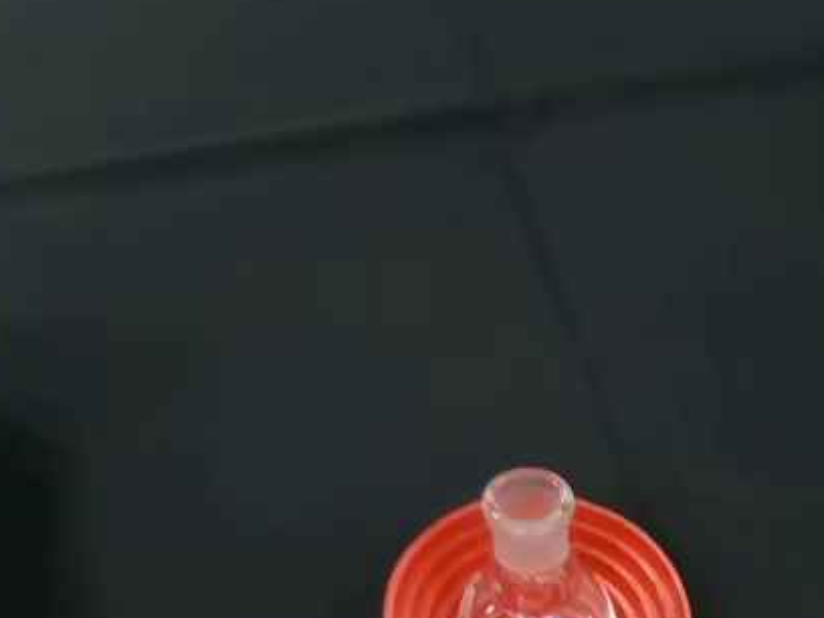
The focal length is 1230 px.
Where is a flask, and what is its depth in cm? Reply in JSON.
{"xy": [532, 616], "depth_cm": 37.4}
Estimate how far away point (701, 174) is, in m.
0.609
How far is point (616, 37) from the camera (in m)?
0.702
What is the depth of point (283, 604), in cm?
45.0
